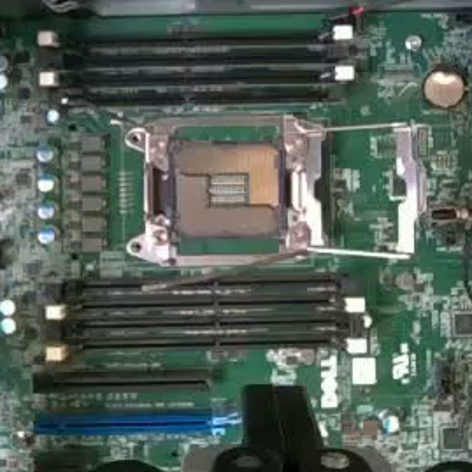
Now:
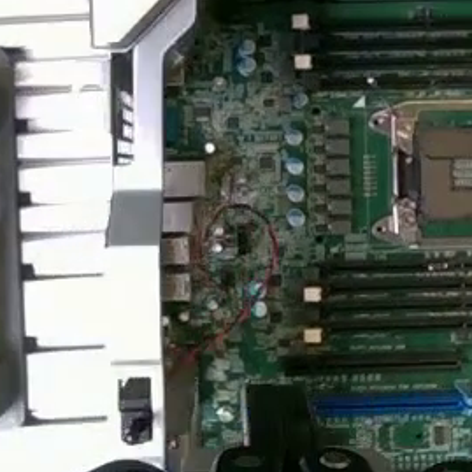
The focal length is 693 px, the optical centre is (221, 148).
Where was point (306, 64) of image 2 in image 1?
[50, 81]
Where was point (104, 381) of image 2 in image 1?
out of view
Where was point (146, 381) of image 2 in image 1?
out of view
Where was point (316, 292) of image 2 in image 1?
[58, 309]
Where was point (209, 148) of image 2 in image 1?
out of view
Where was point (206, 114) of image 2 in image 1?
out of view
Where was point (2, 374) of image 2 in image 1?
out of view
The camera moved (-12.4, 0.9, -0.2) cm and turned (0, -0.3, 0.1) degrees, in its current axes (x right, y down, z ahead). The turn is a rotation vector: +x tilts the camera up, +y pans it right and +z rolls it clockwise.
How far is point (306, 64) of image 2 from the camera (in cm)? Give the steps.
In image 1: (50, 81)
Lens distortion: small
Without the rotation = (50, 81) rotated by (0, 0.3, -0.1) degrees = (54, 81)
Parallax in x = 54 - 306 = -252 px
Pixels from centre = 54 - 221 = -167 px
Depth = (focal length * move right - pixels from centre * move ahead) / parallax = (693 * (-12.4) - (-167) * (-0.2)) / (-252) = (-8593.2 - 33.4) / (-252) = -8626.6 / (-252) = 34.2 cm
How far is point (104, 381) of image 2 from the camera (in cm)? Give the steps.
In image 1: out of view, so can't triangulate
Depth ≈ 37.3 cm
